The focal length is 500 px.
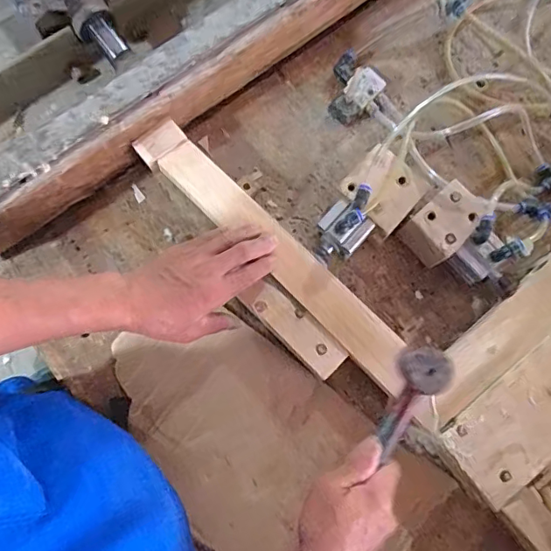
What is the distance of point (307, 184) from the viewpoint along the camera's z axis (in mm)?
651

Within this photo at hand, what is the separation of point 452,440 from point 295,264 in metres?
0.26

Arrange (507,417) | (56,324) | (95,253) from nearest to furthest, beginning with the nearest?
1. (56,324)
2. (507,417)
3. (95,253)

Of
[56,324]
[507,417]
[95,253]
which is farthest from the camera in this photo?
[95,253]

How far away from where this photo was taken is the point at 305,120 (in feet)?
2.21

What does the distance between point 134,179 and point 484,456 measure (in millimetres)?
532

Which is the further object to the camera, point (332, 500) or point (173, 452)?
point (173, 452)

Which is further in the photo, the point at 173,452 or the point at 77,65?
the point at 77,65

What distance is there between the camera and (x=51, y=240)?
2.057 feet

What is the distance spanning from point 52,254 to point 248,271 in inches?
10.10

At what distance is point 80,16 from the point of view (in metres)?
0.61

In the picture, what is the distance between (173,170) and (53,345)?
252mm

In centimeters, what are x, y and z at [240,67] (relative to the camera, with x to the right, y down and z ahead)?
(-4.3, -25.8, 62.6)

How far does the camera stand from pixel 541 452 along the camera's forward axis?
55.0 cm

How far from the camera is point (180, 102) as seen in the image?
595 mm

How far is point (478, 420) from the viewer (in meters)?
0.56

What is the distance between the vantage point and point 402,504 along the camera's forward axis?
0.59 meters

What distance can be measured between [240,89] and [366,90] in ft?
0.54

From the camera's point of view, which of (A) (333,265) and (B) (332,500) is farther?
(A) (333,265)

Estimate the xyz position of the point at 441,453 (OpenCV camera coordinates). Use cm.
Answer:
(19.7, 21.2, 59.8)

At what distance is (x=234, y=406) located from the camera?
59.9cm

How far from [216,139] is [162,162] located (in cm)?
9.1

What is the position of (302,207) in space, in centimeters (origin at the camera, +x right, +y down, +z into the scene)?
(3.4, -8.7, 64.8)
